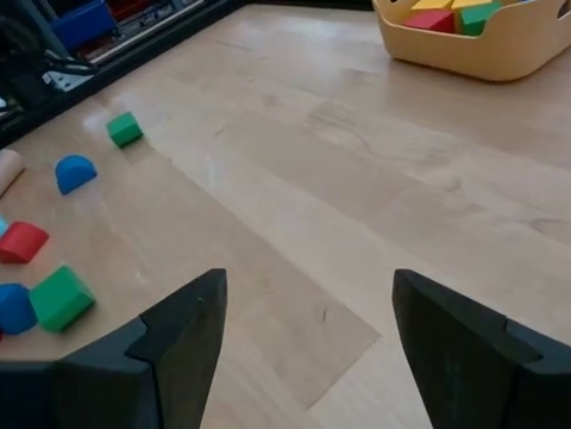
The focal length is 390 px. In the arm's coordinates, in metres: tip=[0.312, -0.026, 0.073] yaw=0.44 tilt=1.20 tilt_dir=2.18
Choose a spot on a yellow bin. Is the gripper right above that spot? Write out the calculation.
Yellow bin: at (526, 36)
Spot straight below the gripper: (373, 393)
Offset right in the image: about 0.142 m
Offset up in the image: about 0.196 m
Image right, in the arm's axes = (cos(yaw), sin(yaw)) = (cos(0.44), sin(0.44)) = (0.905, 0.426)
Image up, in the arm's axes = (-sin(yaw), cos(yaw)) = (-0.426, 0.905)
Move = offset right * image right + offset up * image up = 0.142 * (0.905, 0.426) + 0.196 * (-0.426, 0.905) = (0.045, 0.238) m
Target = tip + move = (0.312, -0.026) + (0.045, 0.238) = (0.357, 0.212) m
Length of the move = sqrt(0.045^2 + 0.238^2) = 0.242 m
Lined up (within 0.02 m)? 0.242 >= 0.02, so no
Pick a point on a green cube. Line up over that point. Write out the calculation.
Green cube: at (61, 296)
Spot straight below the gripper: (373, 393)
Offset right in the image: about -0.175 m
Offset up in the image: about 0.072 m
Image right, in the arm's axes = (cos(yaw), sin(yaw)) = (cos(0.44), sin(0.44)) = (0.905, 0.426)
Image up, in the arm's axes = (-sin(yaw), cos(yaw)) = (-0.426, 0.905)
Move = offset right * image right + offset up * image up = -0.175 * (0.905, 0.426) + 0.072 * (-0.426, 0.905) = (-0.189, -0.009) m
Target = tip + move = (0.312, -0.026) + (-0.189, -0.009) = (0.123, -0.035) m
Length of the move = sqrt((-0.189)^2 + (-0.009)^2) = 0.189 m
Lined up before the move (within 0.02 m)? 0.189 >= 0.02, so no
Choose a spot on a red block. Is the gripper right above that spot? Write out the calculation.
Red block: at (24, 238)
Spot straight below the gripper: (373, 393)
Offset right in the image: about -0.255 m
Offset up in the image: about 0.149 m
Image right, in the arm's axes = (cos(yaw), sin(yaw)) = (cos(0.44), sin(0.44)) = (0.905, 0.426)
Image up, in the arm's axes = (-sin(yaw), cos(yaw)) = (-0.426, 0.905)
Move = offset right * image right + offset up * image up = -0.255 * (0.905, 0.426) + 0.149 * (-0.426, 0.905) = (-0.294, 0.026) m
Target = tip + move = (0.312, -0.026) + (-0.294, 0.026) = (0.018, 0.000) m
Length of the move = sqrt((-0.294)^2 + 0.026^2) = 0.295 m
Lined up (within 0.02 m)? 0.295 >= 0.02, so no
